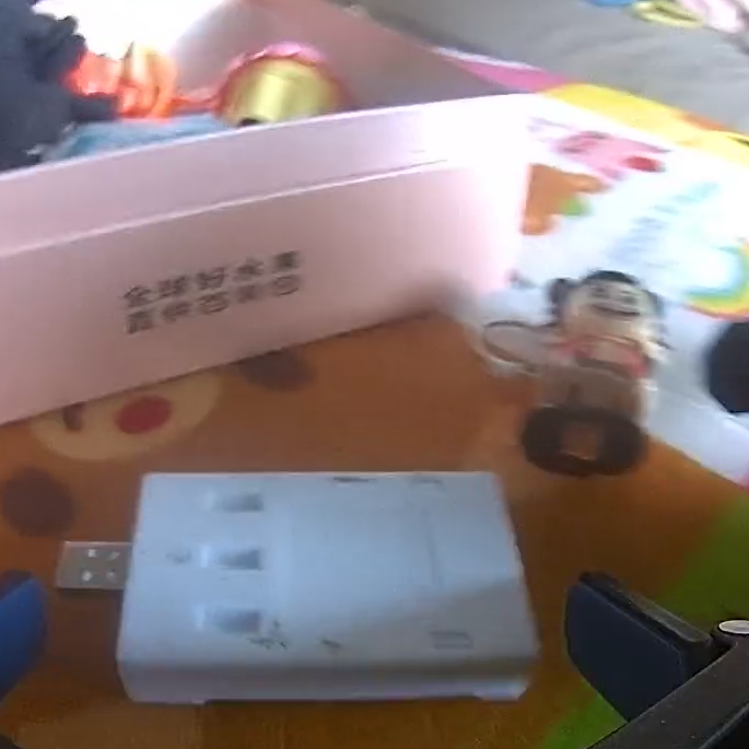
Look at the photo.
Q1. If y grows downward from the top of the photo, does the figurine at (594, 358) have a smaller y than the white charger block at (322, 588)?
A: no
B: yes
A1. B

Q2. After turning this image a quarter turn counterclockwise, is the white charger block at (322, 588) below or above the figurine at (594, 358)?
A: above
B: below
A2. B

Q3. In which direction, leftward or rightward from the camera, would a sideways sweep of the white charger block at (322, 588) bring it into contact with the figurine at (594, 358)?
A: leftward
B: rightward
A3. B

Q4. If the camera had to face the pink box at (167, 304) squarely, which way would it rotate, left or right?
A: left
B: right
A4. A

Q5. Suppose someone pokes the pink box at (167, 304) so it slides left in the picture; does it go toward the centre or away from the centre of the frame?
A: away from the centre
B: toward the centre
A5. A

